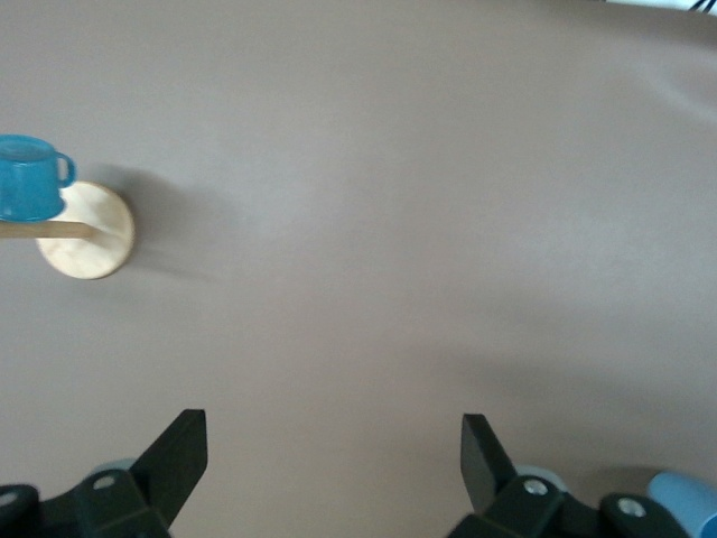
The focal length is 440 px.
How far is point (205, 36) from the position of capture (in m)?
0.559

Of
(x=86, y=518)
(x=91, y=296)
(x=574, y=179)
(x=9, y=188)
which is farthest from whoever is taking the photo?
(x=91, y=296)

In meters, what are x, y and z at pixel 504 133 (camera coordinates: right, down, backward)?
(0.183, -0.180, -0.555)

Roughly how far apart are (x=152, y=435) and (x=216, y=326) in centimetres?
18.5

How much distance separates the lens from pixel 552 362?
1.896 feet

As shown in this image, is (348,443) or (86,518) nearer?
(86,518)

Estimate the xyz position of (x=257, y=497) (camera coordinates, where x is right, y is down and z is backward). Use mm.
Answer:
(-149, 316, -611)

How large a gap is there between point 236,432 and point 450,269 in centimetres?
37.0

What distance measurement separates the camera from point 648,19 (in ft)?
1.764

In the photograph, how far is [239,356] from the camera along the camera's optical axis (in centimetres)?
59.4

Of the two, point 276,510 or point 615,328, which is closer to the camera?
point 615,328

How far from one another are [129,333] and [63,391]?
132 mm

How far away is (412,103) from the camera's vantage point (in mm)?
556

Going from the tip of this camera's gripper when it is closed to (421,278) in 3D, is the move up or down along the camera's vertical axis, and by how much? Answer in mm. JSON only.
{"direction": "up", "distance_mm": 56}

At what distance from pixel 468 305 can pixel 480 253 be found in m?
0.070

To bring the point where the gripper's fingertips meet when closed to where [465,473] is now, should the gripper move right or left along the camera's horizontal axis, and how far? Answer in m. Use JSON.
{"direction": "right", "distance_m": 0.045}

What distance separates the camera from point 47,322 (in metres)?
0.600

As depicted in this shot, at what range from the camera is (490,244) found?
0.568 m

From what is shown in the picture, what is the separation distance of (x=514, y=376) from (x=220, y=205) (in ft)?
1.493

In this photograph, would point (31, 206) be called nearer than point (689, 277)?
Yes

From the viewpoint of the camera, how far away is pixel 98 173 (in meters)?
0.579

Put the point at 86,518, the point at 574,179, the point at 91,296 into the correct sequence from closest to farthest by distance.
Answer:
the point at 86,518
the point at 574,179
the point at 91,296

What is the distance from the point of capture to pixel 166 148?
57.3 centimetres

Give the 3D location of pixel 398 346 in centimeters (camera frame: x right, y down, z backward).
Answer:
(4.9, 9.8, -58.4)

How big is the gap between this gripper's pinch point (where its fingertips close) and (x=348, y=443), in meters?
0.467

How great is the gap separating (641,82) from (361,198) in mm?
383

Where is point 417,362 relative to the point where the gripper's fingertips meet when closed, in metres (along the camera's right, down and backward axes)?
(0.085, 0.057, -0.421)
